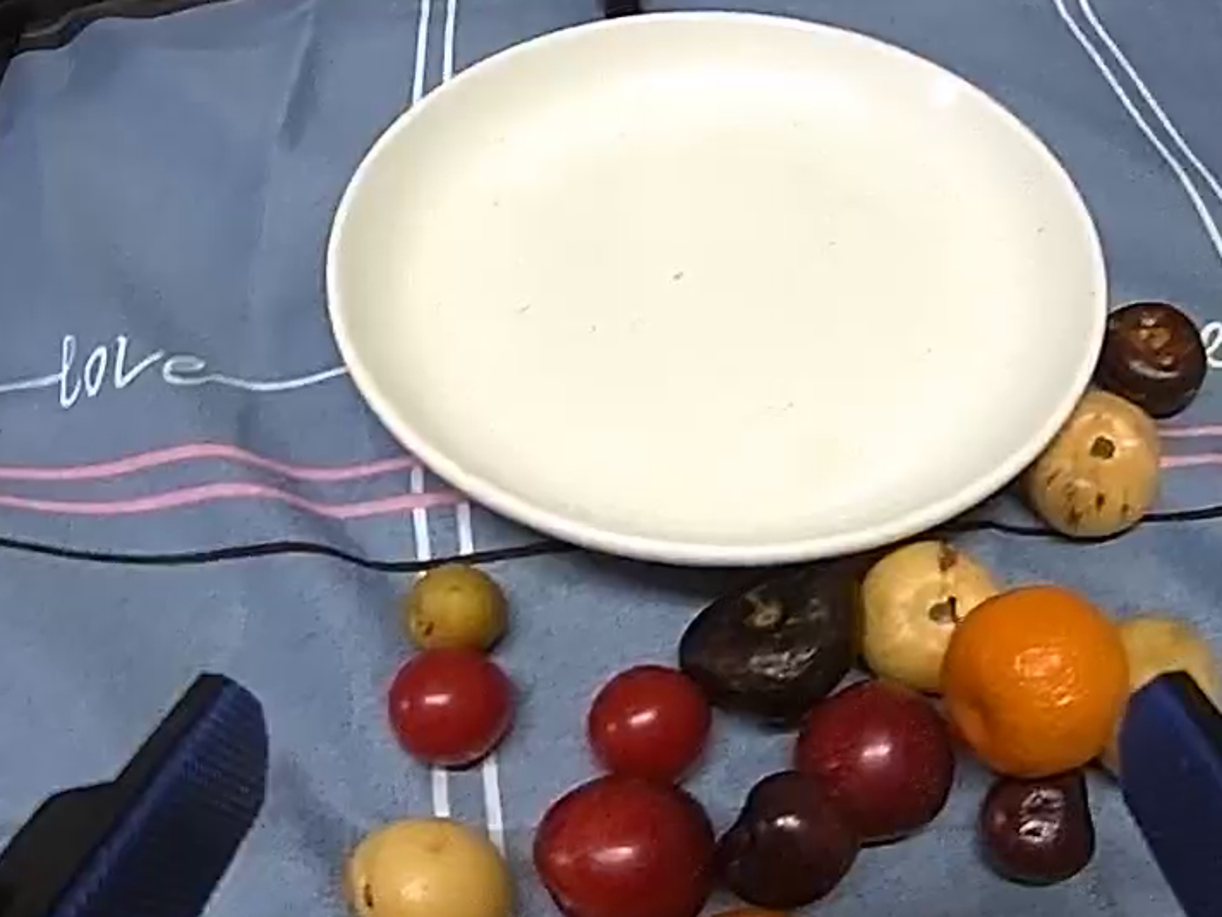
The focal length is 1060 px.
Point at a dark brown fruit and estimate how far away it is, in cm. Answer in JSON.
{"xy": [1037, 835], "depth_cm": 22.9}
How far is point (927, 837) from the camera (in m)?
0.248
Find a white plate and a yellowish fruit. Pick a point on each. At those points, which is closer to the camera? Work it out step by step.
White plate: pixel (685, 285), depth ≈ 35.9 cm
Yellowish fruit: pixel (428, 890), depth ≈ 20.8 cm
Comparison: 20.8 < 35.9
Closer to the camera: yellowish fruit
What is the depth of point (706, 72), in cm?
41.8
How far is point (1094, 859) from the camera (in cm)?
23.9
